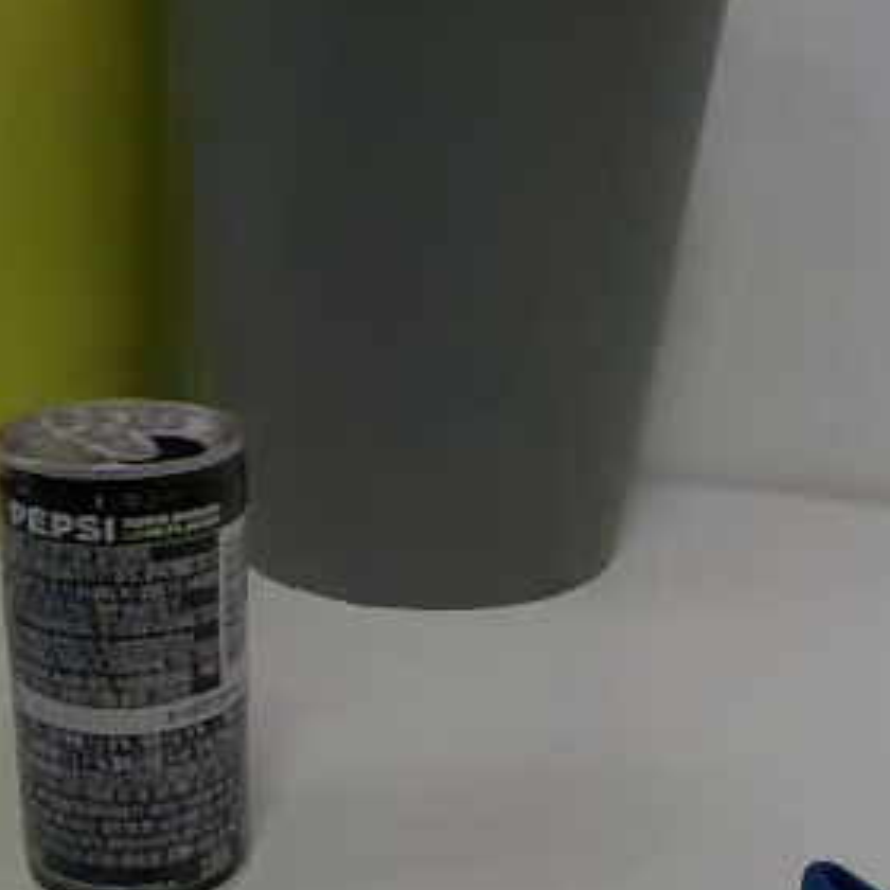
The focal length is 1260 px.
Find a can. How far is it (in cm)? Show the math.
Location: (122, 561)
Endpoints: (10, 658), (242, 654)
Size in pixels = √((242 - 10)² + (658 - 654)²) = 232 px
Physical size ≈ 4.8 cm
Distance from the camera = focal length × physical size / size in pixels = 1260 × 4.8 / 232 = 26.1 cm
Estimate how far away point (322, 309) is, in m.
0.41
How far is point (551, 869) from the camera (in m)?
0.30
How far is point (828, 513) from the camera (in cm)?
54.9
